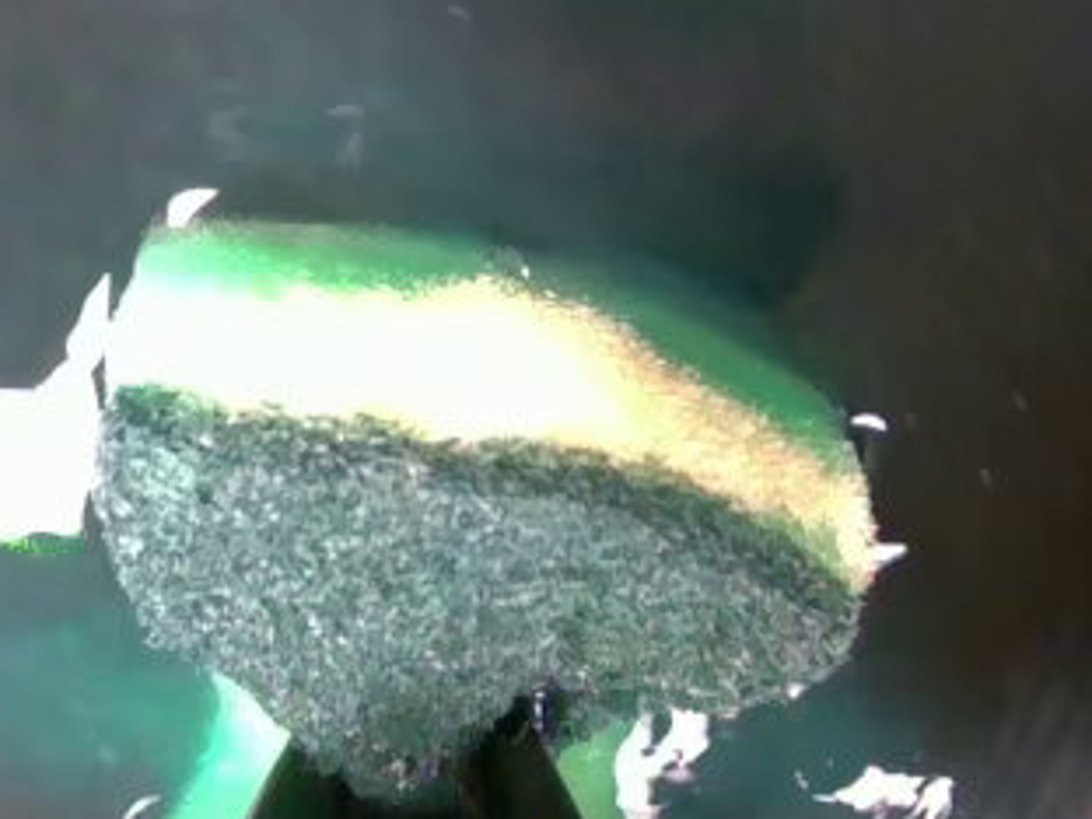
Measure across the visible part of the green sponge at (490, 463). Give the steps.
Real span ≈ 3.4 cm
Endpoints: (469, 739), (507, 254)
Span in pixels = √((507 - 469)² + (739 - 254)²) = 486 px
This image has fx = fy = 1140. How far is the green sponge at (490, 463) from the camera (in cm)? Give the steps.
Depth = focal length · real span / span in pixels = 1140 · 3.4 / 486 = 8.0 cm
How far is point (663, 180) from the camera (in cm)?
8.3
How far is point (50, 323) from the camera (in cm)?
9.5
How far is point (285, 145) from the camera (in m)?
0.09
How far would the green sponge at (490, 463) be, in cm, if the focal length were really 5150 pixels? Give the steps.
Depth = focal length · real span / span in pixels = 5150 · 3.4 / 486 = 36.0 cm
